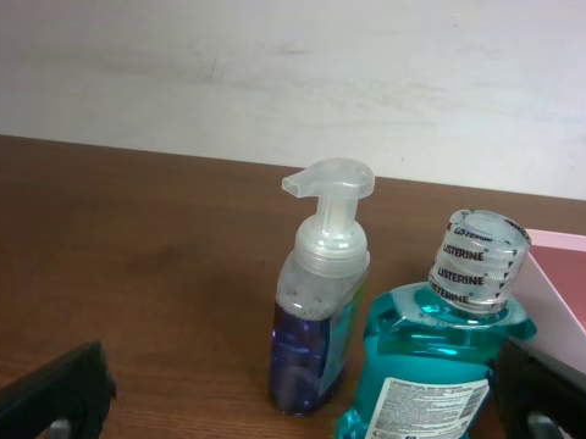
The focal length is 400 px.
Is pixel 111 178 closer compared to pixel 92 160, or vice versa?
pixel 111 178

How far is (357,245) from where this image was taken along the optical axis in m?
0.219

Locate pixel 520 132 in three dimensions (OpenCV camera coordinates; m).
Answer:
(0.340, -0.130, 0.577)

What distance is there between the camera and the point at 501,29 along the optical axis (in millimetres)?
511

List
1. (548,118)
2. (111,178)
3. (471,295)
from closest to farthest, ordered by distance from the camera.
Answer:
(471,295), (111,178), (548,118)

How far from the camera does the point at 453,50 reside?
528 mm

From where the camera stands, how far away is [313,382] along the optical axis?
0.811 feet

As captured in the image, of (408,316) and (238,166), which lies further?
(238,166)

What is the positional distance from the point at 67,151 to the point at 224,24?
0.296 metres

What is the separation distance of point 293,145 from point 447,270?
474 mm

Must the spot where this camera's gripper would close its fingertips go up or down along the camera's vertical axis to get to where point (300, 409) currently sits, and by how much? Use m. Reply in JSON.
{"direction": "down", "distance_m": 0.091}

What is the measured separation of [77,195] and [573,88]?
675mm

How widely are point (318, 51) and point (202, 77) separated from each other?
0.168 meters

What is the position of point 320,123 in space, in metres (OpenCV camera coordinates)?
(0.042, -0.142, 0.590)

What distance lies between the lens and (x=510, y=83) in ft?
1.785

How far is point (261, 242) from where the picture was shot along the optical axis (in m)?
0.435

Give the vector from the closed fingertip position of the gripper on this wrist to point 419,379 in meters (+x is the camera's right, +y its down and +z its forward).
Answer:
(0.052, 0.034, 0.071)

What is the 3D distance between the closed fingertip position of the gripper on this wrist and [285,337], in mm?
138

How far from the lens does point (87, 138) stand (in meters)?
0.624

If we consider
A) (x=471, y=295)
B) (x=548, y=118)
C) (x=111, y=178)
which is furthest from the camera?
(x=548, y=118)

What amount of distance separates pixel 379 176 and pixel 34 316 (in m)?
0.482

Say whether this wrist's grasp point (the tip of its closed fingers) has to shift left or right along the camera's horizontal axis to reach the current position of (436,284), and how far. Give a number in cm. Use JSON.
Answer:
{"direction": "right", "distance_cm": 5.9}

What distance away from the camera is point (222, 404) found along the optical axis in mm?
265

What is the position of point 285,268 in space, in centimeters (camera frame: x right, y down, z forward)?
(-0.4, 2.8, 22.8)

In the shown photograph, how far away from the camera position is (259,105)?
1.910ft

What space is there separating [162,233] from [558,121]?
0.569 m

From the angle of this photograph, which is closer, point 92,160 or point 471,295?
point 471,295
